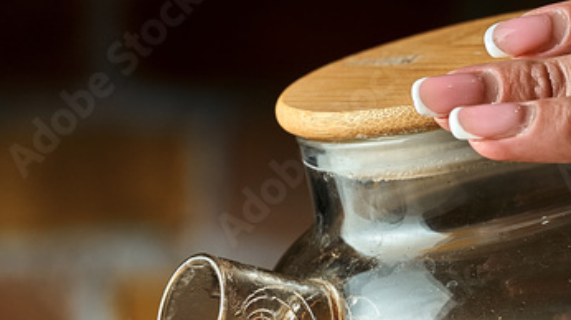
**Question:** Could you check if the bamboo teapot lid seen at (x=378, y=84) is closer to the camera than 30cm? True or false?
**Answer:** False.

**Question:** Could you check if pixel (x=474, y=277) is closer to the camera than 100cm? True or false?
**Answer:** True.

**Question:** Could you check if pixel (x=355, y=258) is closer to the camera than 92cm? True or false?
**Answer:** True.

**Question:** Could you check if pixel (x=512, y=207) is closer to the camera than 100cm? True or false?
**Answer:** True.

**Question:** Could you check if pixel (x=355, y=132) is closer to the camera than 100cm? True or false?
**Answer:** True.

